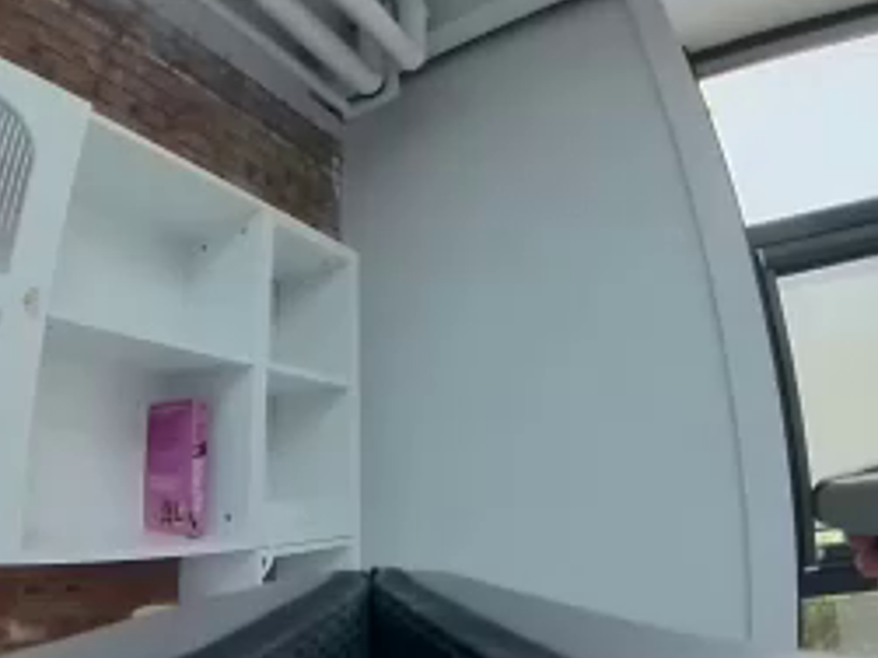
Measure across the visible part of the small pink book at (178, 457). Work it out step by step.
Physical span ≈ 24.5 cm
Edge pixels: (178, 400), (178, 537)
Span in the image = 537 - 400 = 137 px
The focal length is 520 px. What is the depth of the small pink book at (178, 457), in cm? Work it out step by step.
Distance = focal length × physical span / span in the image = 520 × 24.5 / 137 = 93.0 cm
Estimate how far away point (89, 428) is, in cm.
87.7
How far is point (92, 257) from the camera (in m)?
0.932
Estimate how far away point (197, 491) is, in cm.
86.8
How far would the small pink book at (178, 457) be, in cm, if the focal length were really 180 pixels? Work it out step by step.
Distance = focal length × physical span / span in the image = 180 × 24.5 / 137 = 32.2 cm
